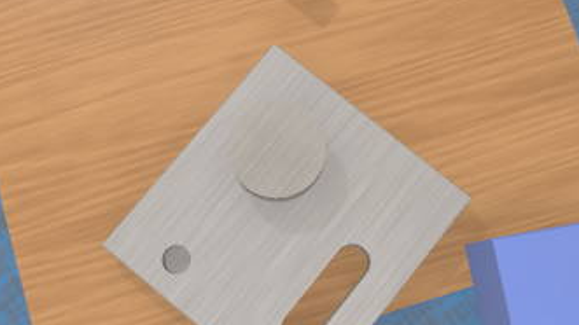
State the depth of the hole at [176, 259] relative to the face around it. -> 0.7 cm.
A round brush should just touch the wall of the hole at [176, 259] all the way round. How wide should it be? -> 1.2 cm.
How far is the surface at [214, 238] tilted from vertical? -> 90 deg.
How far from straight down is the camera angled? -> 10 deg.
